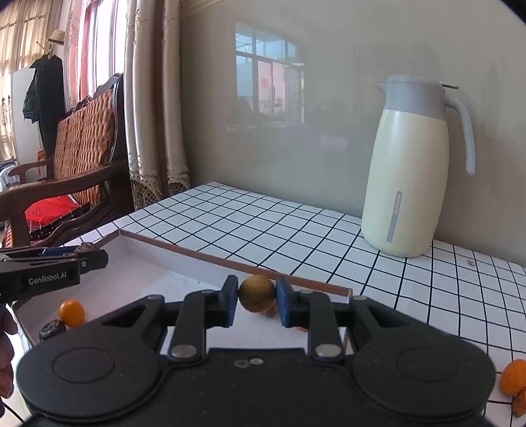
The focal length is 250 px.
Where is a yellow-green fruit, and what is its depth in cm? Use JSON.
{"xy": [256, 294], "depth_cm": 12.8}
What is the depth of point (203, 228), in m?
0.44
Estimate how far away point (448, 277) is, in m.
0.28
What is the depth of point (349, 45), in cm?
35.7
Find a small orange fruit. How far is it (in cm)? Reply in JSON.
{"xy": [72, 313], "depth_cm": 20.4}
